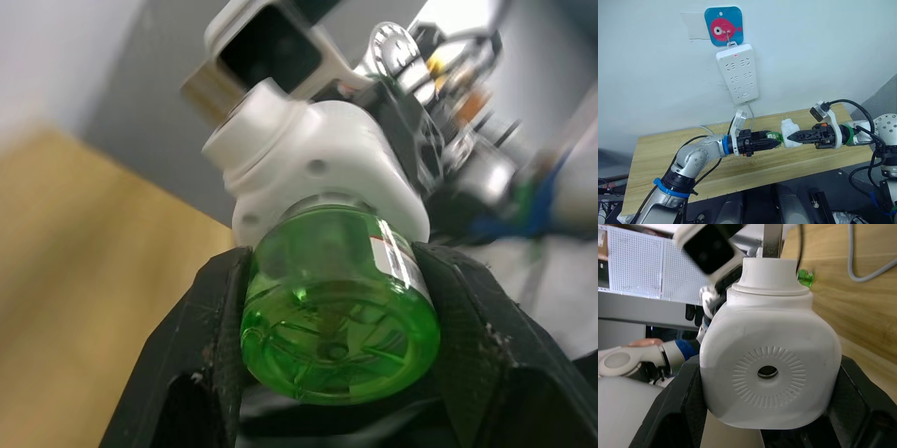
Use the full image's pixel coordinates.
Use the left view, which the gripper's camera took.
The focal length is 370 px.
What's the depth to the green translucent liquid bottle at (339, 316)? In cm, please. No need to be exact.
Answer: 8 cm
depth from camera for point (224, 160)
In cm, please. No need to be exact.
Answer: 10 cm
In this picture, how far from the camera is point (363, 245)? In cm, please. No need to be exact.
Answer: 8 cm
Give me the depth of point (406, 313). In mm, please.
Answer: 73 mm
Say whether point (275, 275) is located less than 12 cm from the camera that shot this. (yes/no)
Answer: Yes
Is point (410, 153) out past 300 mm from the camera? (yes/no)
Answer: No
